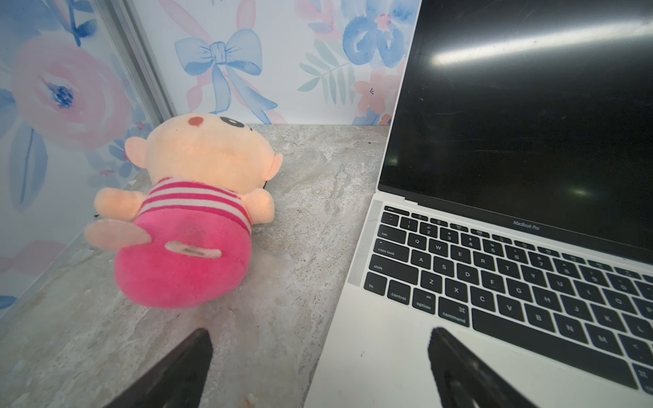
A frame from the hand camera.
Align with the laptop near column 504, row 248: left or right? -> Right
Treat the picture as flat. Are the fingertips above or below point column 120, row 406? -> Above
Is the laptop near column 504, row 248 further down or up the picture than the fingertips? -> Up
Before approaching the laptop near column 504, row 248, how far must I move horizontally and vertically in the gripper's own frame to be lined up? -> 0.170 m to the right; 0.040 m down
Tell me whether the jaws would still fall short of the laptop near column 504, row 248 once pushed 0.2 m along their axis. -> No
